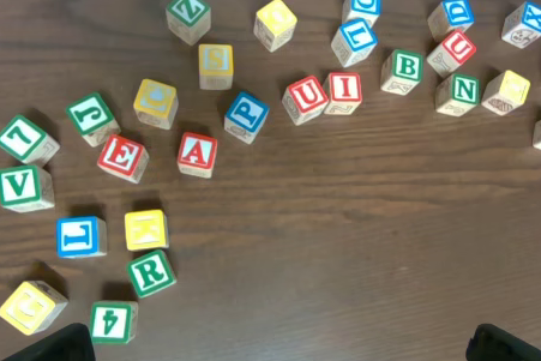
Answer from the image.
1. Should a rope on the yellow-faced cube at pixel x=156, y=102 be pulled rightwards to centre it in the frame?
yes
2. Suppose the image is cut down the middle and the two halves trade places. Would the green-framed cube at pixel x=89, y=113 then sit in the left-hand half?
no
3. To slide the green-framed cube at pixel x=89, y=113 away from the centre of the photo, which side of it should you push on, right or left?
right
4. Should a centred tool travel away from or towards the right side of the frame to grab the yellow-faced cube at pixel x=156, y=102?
away from
